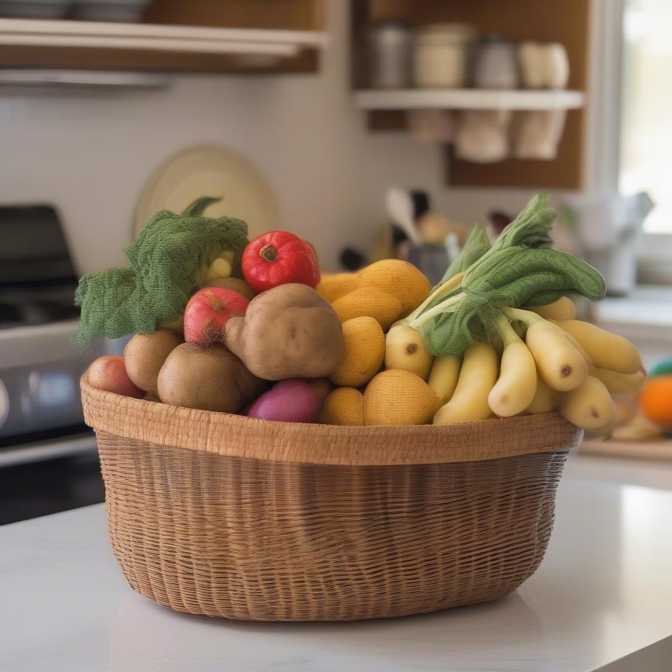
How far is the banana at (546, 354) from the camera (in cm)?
163.8
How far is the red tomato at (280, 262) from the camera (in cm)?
171.6
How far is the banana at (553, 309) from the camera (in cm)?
176.4
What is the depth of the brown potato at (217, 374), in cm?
164.0
